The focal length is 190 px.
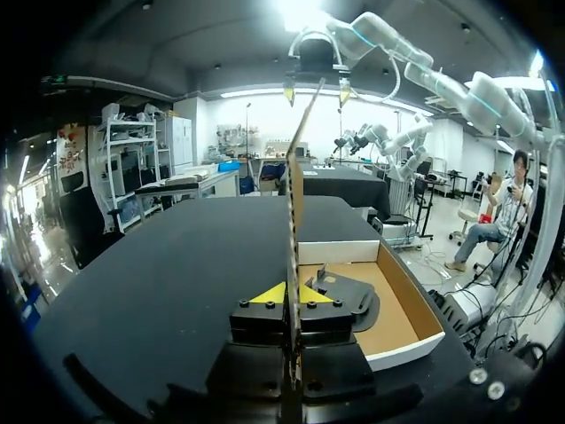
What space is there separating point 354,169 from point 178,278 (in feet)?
5.650

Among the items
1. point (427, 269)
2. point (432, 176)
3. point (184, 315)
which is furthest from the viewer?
point (432, 176)

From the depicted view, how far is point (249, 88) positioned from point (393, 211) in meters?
4.012

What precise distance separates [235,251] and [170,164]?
3745mm

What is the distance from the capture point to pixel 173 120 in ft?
9.860

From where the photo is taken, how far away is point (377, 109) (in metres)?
3.903

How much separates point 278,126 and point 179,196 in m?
2.850

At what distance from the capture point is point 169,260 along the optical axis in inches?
12.32

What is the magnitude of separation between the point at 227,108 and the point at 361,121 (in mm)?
3480

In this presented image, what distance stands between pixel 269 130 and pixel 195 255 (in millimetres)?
4584

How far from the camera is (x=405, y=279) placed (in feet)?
0.617

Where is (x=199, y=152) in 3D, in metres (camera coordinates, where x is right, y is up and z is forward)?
(-2.058, 1.482, 4.119)

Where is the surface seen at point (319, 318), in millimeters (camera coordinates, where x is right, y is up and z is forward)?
(15, -43, 66)

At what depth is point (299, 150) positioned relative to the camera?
4.368 meters

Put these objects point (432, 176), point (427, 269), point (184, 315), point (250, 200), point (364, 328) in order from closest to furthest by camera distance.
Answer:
point (364, 328)
point (184, 315)
point (250, 200)
point (427, 269)
point (432, 176)

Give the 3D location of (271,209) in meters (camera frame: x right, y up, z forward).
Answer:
(-0.034, 0.007, 0.592)

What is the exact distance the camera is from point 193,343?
0.153 m

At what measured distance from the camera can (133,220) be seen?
89.94 inches

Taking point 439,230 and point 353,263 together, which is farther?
point 439,230

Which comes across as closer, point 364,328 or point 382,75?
point 364,328

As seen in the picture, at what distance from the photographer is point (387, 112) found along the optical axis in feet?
12.759

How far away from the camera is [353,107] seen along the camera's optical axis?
3967 mm

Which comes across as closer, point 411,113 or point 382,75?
point 382,75
